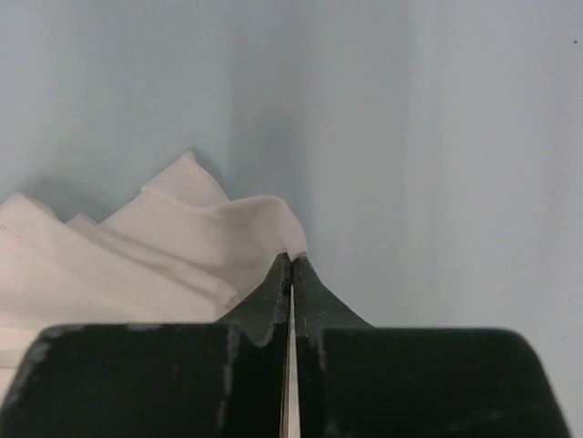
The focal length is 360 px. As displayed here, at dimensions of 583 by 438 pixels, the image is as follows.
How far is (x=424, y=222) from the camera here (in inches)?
6.59

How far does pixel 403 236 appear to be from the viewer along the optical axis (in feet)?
0.549

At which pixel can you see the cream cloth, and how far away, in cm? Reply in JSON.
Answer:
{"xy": [164, 246], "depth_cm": 13.6}

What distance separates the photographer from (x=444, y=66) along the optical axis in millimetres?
163

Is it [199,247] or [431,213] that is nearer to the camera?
[199,247]

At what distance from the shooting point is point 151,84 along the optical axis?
154mm

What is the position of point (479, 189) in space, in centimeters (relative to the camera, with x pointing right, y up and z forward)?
(8.7, 1.5, 16.8)

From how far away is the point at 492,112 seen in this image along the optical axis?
16.6 centimetres

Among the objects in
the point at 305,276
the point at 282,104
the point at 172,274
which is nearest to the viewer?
the point at 305,276

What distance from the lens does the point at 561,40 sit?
16.6 cm

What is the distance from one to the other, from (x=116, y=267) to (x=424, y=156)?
0.139 meters

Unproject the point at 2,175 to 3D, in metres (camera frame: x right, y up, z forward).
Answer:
(-0.127, 0.020, 0.152)

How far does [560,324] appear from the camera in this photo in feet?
0.581

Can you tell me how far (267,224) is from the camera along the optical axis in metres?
0.142

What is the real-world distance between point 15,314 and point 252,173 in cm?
10.4

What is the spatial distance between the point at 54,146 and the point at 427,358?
0.174 meters

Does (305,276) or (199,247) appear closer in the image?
(305,276)

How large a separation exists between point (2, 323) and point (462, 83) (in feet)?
0.702
